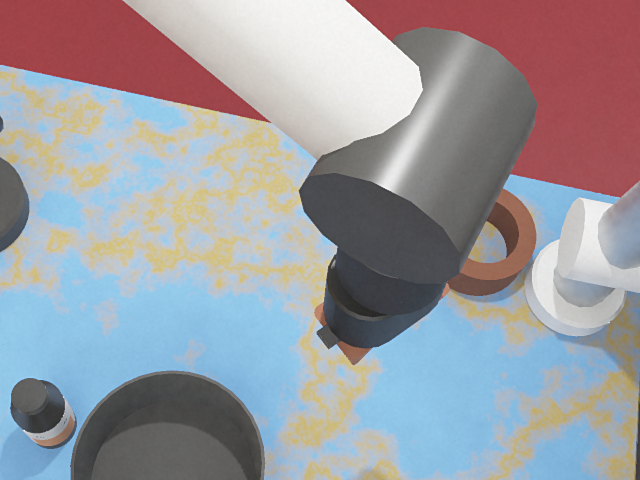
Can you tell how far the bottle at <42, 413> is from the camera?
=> 82 cm
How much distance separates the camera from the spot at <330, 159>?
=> 44 cm
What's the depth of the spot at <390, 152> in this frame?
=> 42 cm
